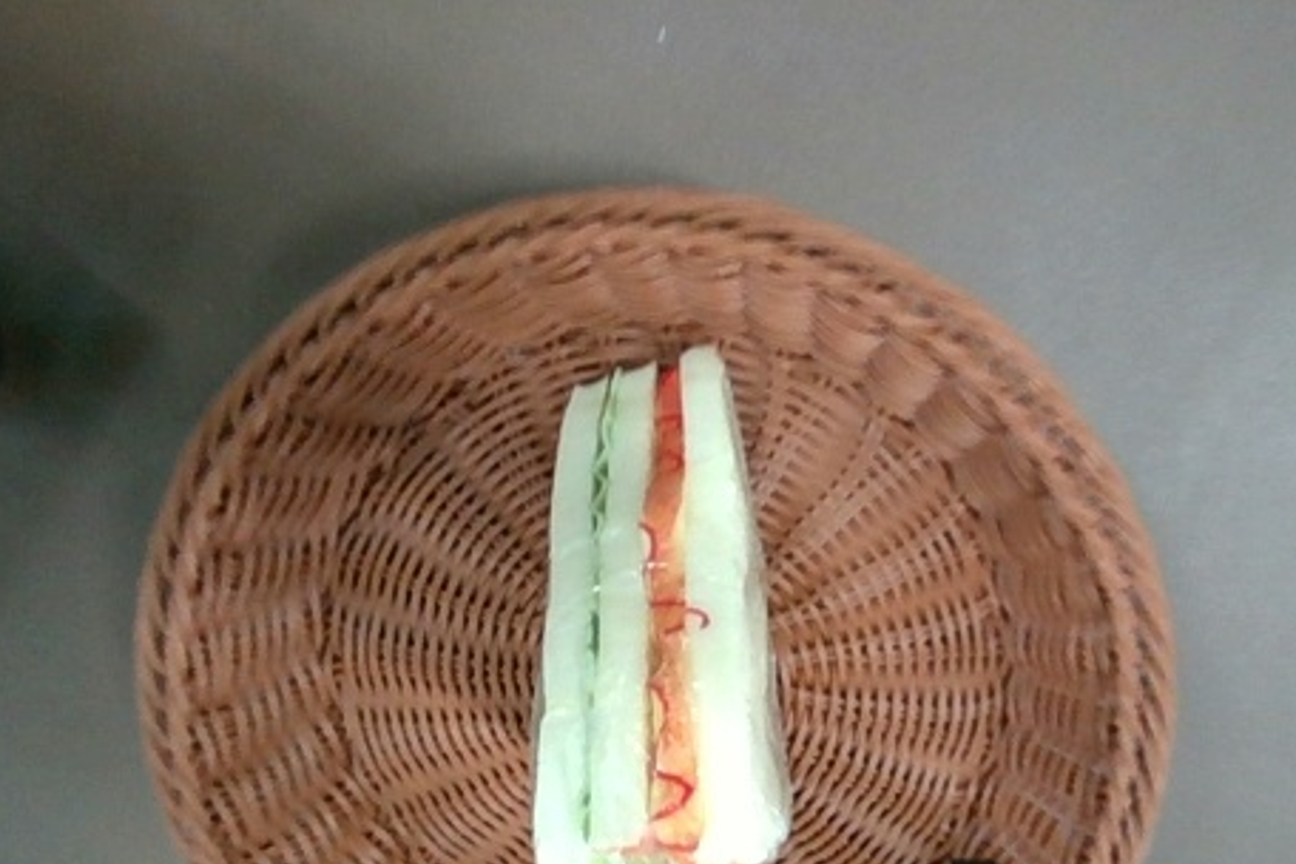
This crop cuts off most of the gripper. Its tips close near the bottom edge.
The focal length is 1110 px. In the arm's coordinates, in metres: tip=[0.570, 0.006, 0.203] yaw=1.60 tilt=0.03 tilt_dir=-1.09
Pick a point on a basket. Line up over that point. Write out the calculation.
Basket: pixel (370, 666)
Where the gripper would land: (732, 658)
Offset right in the picture ≈ -0.122 m
Offset up in the picture ≈ -0.030 m
Picture right, in the arm's axes = (cos(yaw), sin(yaw)) = (cos(1.60), sin(1.60)) = (-0.029, 1.000)
Picture up, in the arm's axes = (-sin(yaw), cos(yaw)) = (-1.000, -0.029)
Move = offset right · picture right + offset up · picture up = -0.122 · (-0.029, 1.000) + (-0.030) · (-1.000, -0.029) = (0.034, -0.121) m
Target = tip + move = (0.570, 0.006) + (0.034, -0.121) = (0.604, -0.115) m
Length of the move = √(0.034² + (-0.121)²) = 0.126 m
Lined up before the move (within 0.02 m)? 0.126 ≥ 0.02, so no
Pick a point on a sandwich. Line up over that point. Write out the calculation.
Sandwich: pixel (666, 638)
Where the gripper would land: (732, 658)
Offset right in the picture ≈ -0.016 m
Offset up in the picture ≈ 0.004 m
Picture right, in the arm's axes = (cos(yaw), sin(yaw)) = (cos(1.60), sin(1.60)) = (-0.029, 1.000)
Picture up, in the arm's axes = (-sin(yaw), cos(yaw)) = (-1.000, -0.029)
Move = offset right · picture right + offset up · picture up = -0.016 · (-0.029, 1.000) + 0.004 · (-1.000, -0.029) = (-0.004, -0.016) m
Target = tip + move = (0.570, 0.006) + (-0.004, -0.016) = (0.566, -0.010) m
Length of the move = √((-0.004)² + (-0.016)²) = 0.016 m
Lined up before the move (within 0.02 m)? 0.016 < 0.02, so yes
